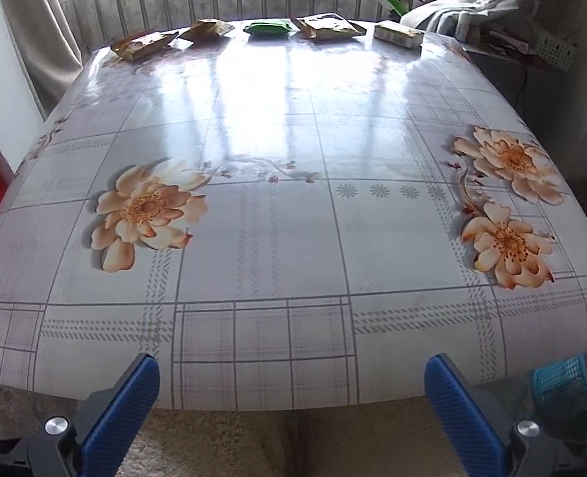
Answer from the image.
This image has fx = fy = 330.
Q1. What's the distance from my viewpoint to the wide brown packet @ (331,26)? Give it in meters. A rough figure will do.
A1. 0.45

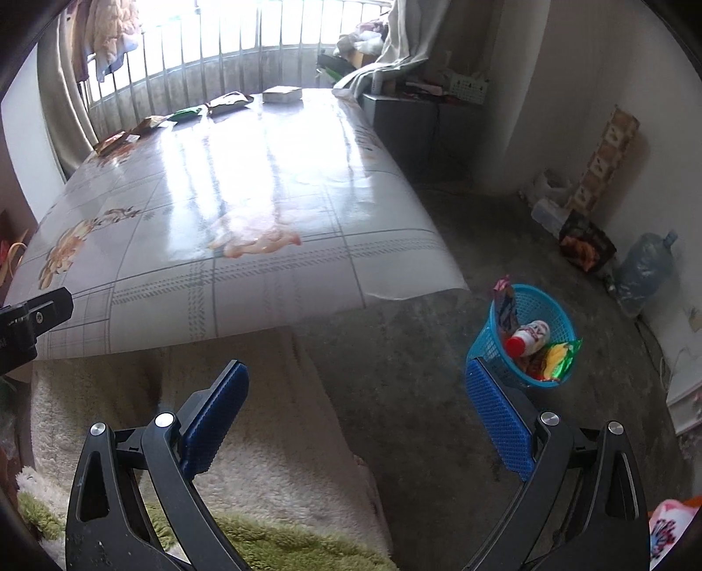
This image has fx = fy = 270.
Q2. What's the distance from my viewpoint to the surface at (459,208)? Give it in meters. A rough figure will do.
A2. 1.09

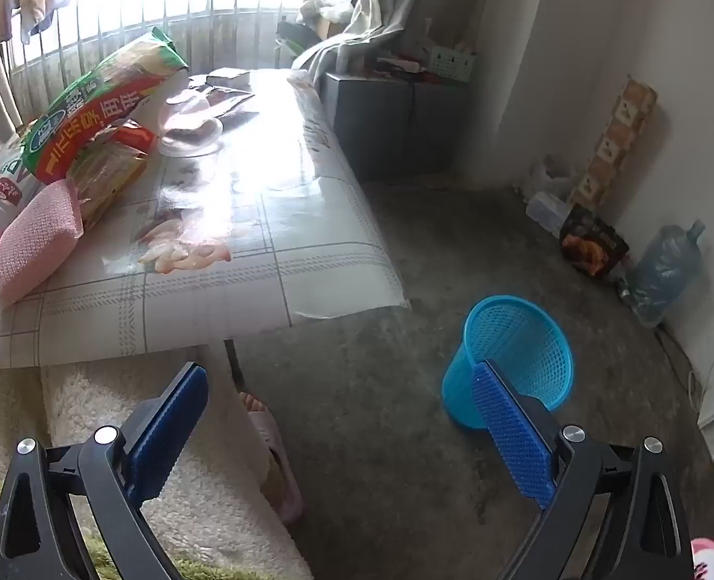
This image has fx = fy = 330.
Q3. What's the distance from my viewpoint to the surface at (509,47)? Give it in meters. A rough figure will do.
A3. 0.90

